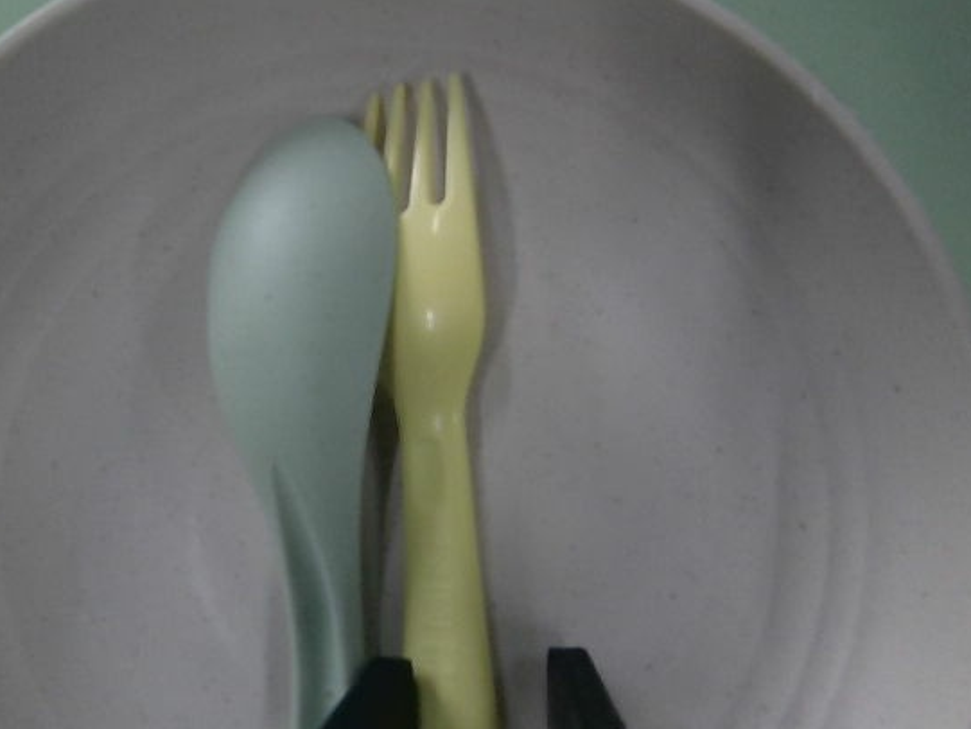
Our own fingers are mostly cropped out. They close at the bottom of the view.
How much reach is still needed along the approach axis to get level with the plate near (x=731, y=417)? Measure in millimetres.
6 mm
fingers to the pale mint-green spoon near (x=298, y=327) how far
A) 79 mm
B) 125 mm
A
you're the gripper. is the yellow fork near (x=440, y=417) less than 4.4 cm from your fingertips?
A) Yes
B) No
B
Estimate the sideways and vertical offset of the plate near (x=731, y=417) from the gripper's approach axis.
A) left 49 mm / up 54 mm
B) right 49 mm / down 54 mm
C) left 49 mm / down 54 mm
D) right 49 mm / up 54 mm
D
